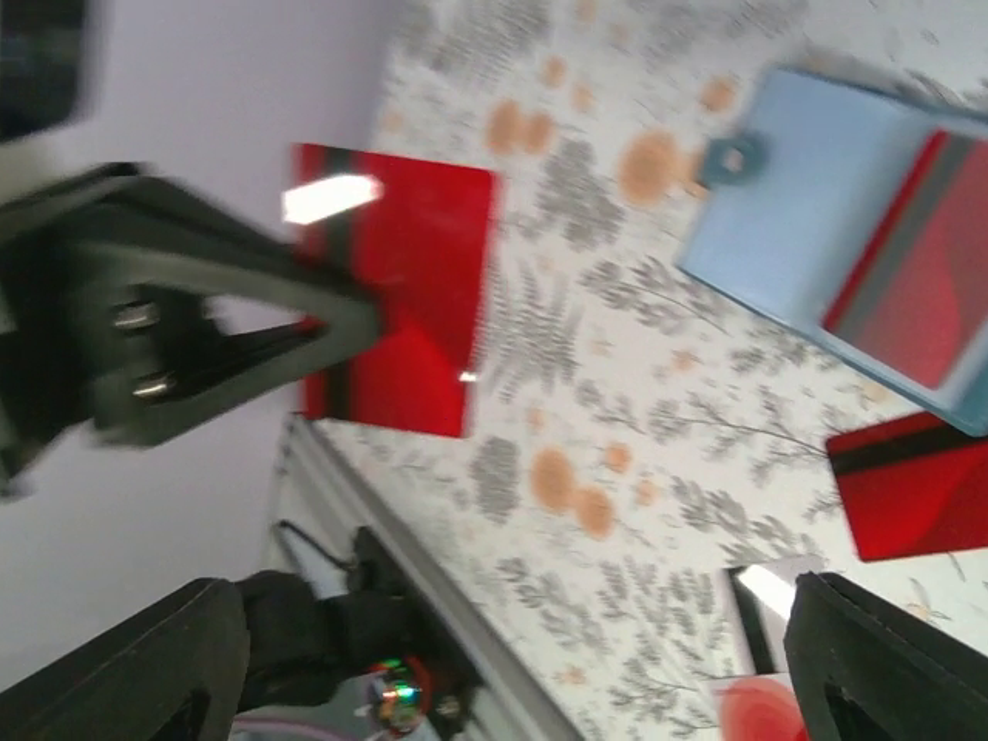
Is the card holder at (x=913, y=227) situated to the left of the gripper?
no
Is the red VIP card at (x=945, y=490) down or up from the sleeved red card at (x=985, y=196) as it appears in the image?
down
In which horizontal direction in the image should the gripper be moved to increase its clearance from the red VIP card at (x=945, y=490)?
left
Regarding the picture, is the card holder at (x=913, y=227) down or up from the red VIP card at (x=945, y=490)?
up
As pictured, are the gripper fingers to the right or the left of the sleeved red card at (x=985, y=196)?
left
